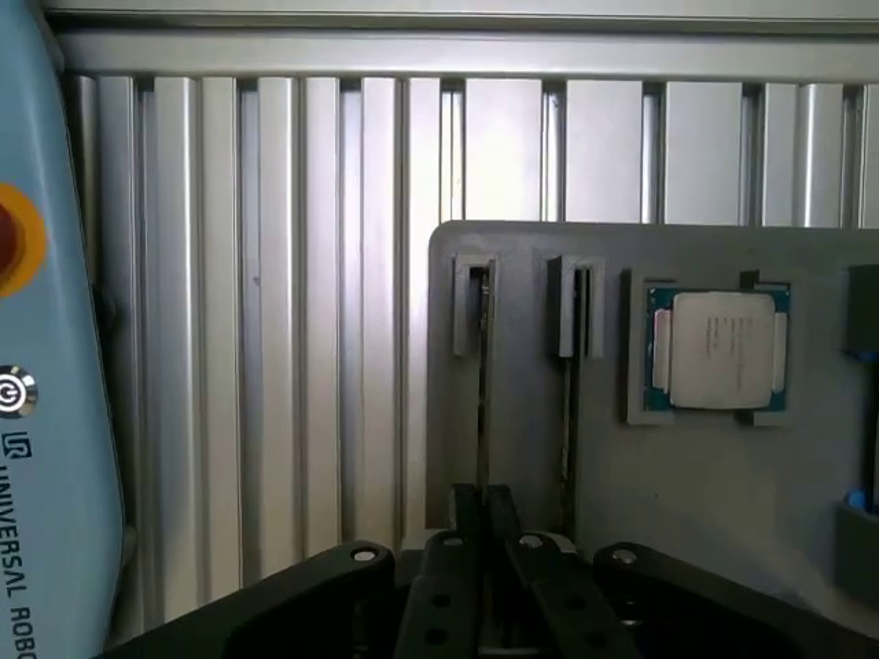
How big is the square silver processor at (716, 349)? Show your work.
Actual size ≈ 4.8 cm
Opposite edges: (656, 348), (785, 352)
Size in the image = √((785 - 656)² + (352 - 348)²) = 129 px
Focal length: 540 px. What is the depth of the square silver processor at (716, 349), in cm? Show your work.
Distance = focal length × actual size / size in the image = 540 × 4.8 / 129 = 20.1 cm
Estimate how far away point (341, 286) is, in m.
0.215
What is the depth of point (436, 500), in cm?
20.9
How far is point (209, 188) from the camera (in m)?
0.213
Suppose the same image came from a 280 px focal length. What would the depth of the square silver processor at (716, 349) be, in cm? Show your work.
Distance = focal length × actual size / size in the image = 280 × 4.8 / 129 = 10.4 cm
